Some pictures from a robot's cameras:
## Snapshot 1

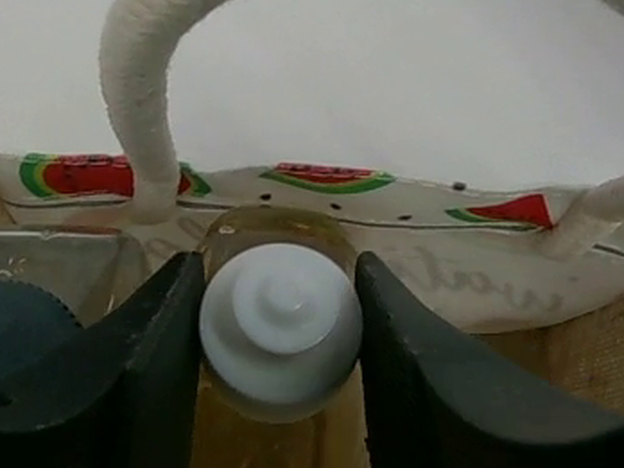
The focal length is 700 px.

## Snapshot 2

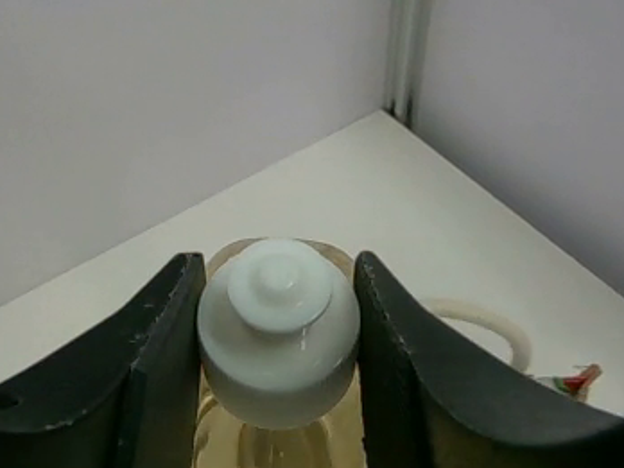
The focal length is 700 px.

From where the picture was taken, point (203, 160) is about 28.2 in away.
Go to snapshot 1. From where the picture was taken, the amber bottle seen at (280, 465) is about 5.8 in away.
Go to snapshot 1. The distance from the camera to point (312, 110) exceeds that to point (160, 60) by 10.5 in.
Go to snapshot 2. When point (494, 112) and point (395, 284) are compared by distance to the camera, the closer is point (395, 284).
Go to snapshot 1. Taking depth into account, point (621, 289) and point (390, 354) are 5.6 in apart.
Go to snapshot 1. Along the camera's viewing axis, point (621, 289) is 8.6 in out.
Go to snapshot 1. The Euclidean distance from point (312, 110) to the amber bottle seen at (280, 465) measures 9.5 in.
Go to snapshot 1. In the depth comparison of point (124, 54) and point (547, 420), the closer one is point (547, 420).
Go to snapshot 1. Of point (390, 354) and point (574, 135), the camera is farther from point (574, 135).
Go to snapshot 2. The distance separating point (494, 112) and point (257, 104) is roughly 9.8 in.
